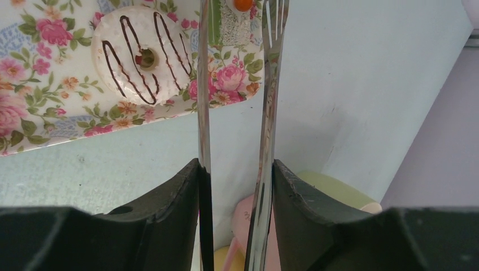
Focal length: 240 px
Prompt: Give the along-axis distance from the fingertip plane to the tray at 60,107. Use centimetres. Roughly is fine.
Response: Approx. 5 cm.

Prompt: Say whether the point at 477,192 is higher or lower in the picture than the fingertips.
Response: Lower.

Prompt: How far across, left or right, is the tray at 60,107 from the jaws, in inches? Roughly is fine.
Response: Left: 5 in.

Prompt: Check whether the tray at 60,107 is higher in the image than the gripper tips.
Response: Yes.

